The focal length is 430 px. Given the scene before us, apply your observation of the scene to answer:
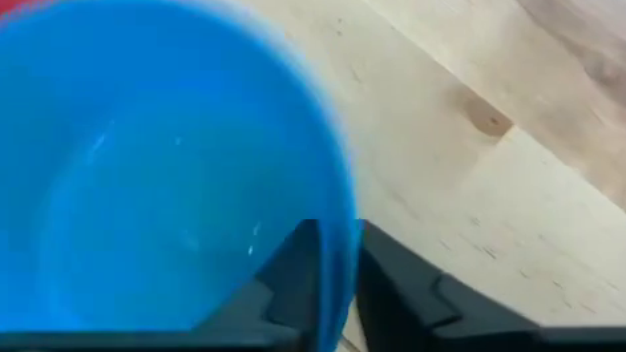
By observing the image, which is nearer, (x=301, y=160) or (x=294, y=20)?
(x=301, y=160)

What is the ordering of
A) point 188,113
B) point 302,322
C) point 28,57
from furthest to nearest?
point 188,113, point 28,57, point 302,322

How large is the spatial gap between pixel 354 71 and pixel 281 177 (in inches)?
1.84

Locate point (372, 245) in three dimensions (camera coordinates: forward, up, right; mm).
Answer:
(91, -14, 12)

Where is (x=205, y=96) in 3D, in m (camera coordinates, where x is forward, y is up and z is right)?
(0.129, 0.024, -0.032)

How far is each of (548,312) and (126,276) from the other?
127 mm

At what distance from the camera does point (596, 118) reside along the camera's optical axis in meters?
0.136

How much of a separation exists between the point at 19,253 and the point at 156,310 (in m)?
0.043

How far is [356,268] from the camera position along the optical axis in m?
0.098

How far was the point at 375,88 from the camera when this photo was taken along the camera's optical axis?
145mm

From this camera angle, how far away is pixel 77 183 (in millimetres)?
135

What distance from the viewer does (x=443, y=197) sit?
0.451ft

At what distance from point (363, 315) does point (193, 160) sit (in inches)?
2.83

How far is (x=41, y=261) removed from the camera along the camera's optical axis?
0.129 m

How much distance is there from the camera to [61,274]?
13.0 centimetres

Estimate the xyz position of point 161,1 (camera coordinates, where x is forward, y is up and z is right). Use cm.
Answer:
(11.1, 4.6, -4.0)

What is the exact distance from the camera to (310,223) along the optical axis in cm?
10.3

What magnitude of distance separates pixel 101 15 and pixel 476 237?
0.410 ft

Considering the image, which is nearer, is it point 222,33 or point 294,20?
point 222,33

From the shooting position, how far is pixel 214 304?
0.132 metres

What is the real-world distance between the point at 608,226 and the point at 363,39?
96 mm

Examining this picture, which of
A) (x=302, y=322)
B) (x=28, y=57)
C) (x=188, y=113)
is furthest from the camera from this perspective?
(x=188, y=113)

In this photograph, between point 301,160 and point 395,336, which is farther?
point 301,160
